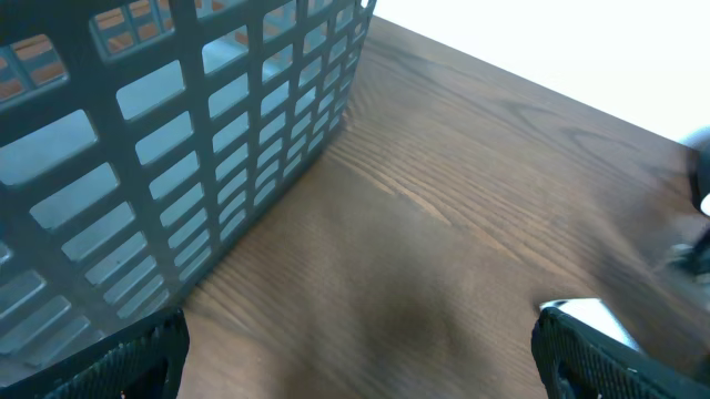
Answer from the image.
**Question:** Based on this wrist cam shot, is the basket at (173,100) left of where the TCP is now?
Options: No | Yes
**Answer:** Yes

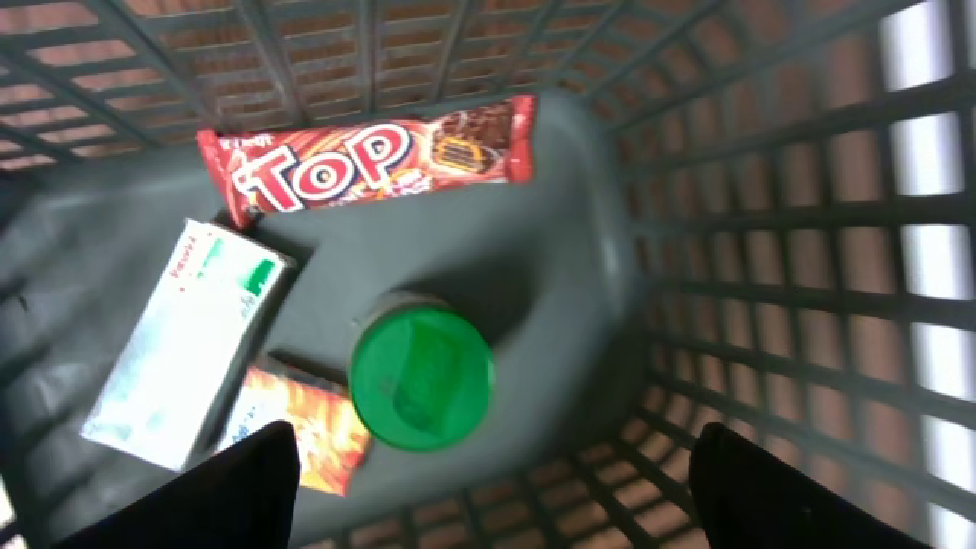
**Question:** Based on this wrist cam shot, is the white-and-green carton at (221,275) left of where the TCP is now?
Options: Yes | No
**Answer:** Yes

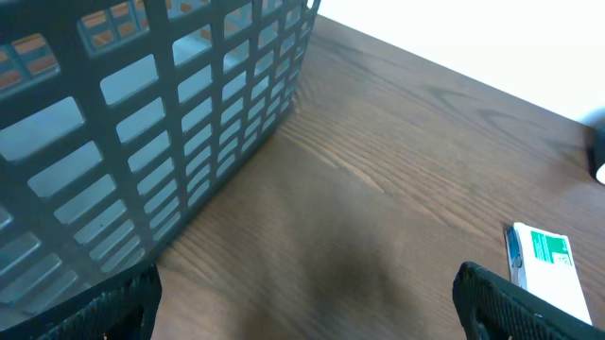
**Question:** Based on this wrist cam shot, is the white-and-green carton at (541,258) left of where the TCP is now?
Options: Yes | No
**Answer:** No

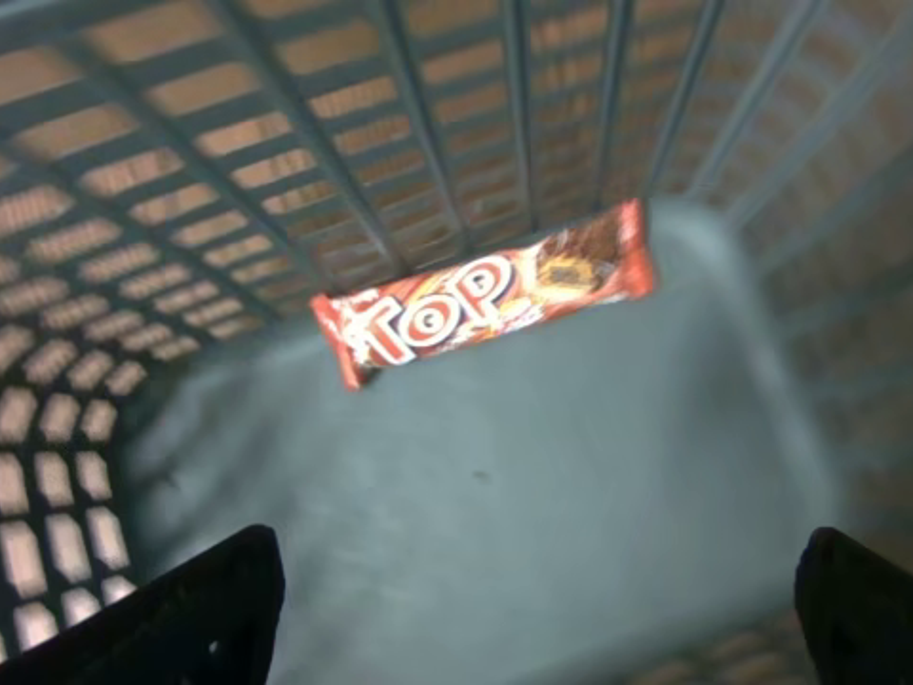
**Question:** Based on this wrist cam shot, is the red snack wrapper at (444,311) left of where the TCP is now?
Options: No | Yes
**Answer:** Yes

